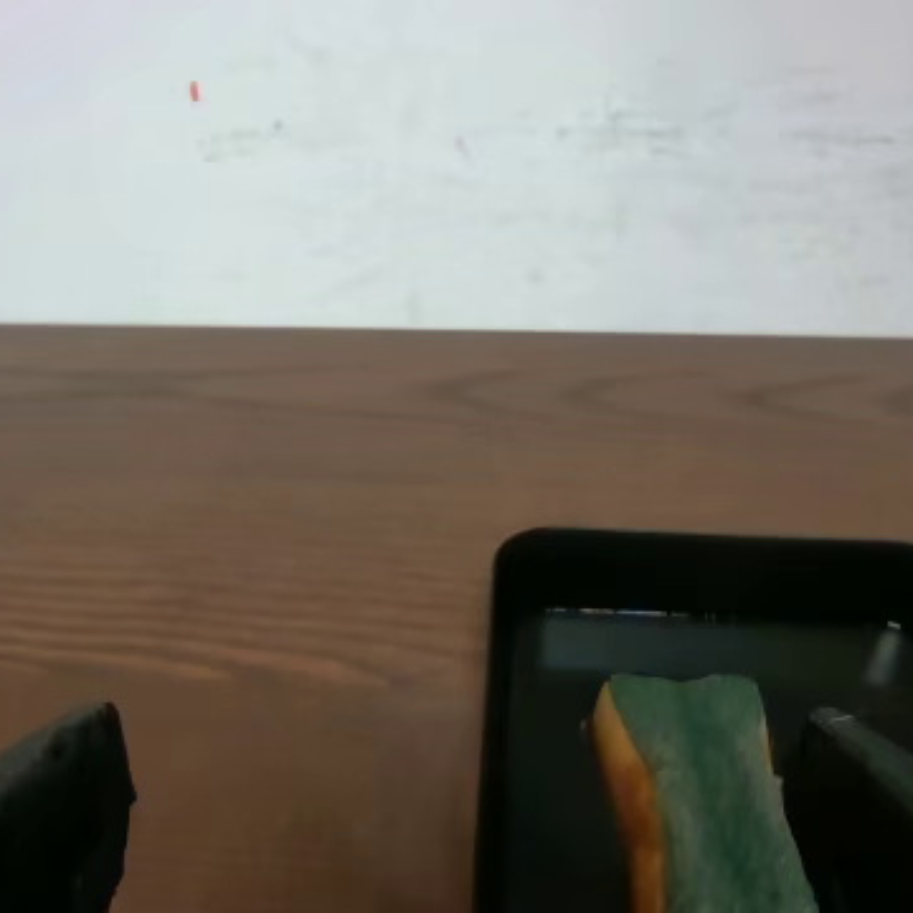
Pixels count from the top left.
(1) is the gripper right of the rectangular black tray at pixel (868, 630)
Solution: No.
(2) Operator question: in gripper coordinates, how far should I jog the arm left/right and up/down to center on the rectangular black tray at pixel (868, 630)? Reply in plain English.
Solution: Aligning the claw with the rectangular black tray at pixel (868, 630) in the end effector's frame takes 168 millimetres to the right and 139 millimetres down.
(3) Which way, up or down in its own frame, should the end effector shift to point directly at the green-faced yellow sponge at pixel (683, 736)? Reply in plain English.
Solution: To aim directly at the green-faced yellow sponge at pixel (683, 736), the end effector must shift, in its own frame, down.
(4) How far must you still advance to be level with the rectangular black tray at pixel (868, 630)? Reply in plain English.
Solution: The rectangular black tray at pixel (868, 630) lies ahead of the gripper tips, along the gripper axis, by 201 millimetres.
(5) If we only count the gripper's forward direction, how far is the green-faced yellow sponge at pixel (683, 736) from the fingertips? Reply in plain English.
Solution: To be level with the green-faced yellow sponge at pixel (683, 736), the gripper must still advance 122 millimetres.
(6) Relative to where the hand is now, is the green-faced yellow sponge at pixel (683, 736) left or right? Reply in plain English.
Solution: In the photo, the green-faced yellow sponge at pixel (683, 736) is found to the right of the gripper.
